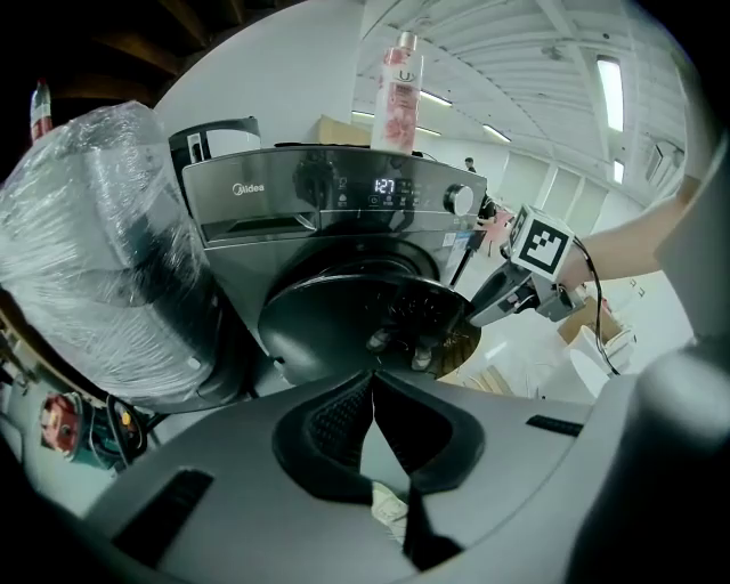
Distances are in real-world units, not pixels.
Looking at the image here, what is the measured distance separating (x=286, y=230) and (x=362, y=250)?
13.8 cm

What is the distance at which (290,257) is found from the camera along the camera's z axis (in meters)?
0.28

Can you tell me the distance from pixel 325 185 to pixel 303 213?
54mm

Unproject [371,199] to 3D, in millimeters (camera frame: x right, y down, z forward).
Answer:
(8, -146, 261)

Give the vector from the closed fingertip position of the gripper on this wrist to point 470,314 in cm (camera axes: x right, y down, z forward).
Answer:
(16.0, -1.2, 14.2)

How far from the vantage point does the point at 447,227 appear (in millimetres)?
357

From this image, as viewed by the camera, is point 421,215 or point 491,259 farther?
point 491,259

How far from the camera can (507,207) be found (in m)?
4.11

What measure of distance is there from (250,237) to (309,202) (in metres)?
0.11

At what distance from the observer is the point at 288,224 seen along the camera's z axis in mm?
246

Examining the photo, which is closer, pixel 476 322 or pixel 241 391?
pixel 476 322

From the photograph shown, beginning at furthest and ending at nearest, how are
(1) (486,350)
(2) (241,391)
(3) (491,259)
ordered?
(3) (491,259) > (1) (486,350) > (2) (241,391)

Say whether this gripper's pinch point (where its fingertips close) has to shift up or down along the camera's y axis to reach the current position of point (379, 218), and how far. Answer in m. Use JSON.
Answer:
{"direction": "up", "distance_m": 0.176}

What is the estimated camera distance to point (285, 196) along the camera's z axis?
21.9 cm

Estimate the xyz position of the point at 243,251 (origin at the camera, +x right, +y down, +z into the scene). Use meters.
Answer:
(-0.206, -0.063, 0.249)

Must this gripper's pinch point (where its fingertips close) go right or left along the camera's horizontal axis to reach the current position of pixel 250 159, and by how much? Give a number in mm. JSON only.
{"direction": "left", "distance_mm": 163}

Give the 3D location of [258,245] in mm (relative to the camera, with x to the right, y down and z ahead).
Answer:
(-177, -71, 251)

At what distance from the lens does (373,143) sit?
233 mm

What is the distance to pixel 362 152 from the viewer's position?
21.2 centimetres

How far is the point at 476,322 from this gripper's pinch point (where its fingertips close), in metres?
0.20

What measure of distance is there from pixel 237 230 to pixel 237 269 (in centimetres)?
7.4

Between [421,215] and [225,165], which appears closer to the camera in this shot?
[225,165]

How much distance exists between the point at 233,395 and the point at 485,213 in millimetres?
3295

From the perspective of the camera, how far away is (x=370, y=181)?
243 millimetres

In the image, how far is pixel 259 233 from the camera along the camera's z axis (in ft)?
0.79

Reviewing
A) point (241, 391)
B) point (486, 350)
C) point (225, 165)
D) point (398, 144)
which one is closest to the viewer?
point (225, 165)

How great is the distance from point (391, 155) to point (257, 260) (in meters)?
0.28
